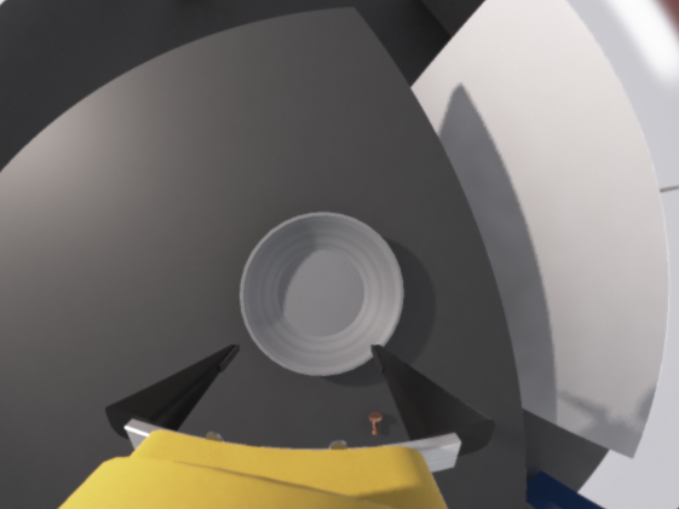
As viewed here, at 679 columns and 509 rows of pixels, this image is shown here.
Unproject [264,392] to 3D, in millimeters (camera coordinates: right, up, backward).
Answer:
(-75, -140, -241)

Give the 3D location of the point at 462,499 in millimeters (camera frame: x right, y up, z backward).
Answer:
(218, -435, -300)

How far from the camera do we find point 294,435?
246 millimetres

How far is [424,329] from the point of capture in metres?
0.281

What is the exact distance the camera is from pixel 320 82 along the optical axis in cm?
26.2

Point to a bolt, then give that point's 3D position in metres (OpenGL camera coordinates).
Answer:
[375,418], at (0.039, -0.177, -0.252)

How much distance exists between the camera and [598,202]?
12.99 inches

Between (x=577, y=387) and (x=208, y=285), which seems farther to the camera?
(x=577, y=387)

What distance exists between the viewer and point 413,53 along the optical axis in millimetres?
1033

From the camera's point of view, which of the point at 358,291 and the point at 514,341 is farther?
the point at 514,341

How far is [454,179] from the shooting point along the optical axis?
29.5 cm

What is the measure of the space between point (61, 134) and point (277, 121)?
0.981 feet

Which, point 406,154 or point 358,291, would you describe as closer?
point 358,291

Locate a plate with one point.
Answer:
(321, 293)

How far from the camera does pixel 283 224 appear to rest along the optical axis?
22.7 cm

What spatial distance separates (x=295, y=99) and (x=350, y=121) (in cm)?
6.5

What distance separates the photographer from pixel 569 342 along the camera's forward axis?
0.494 meters

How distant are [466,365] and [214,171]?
1.191 ft

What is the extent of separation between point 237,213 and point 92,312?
0.666ft
